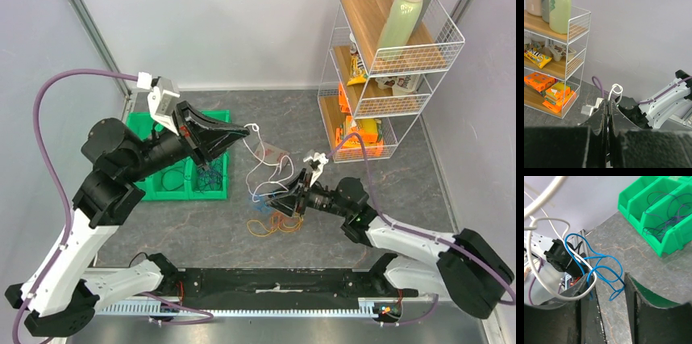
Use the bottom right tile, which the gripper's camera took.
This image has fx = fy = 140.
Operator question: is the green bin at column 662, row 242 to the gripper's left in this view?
no
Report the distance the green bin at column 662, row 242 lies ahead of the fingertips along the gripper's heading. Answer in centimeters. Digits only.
15.1
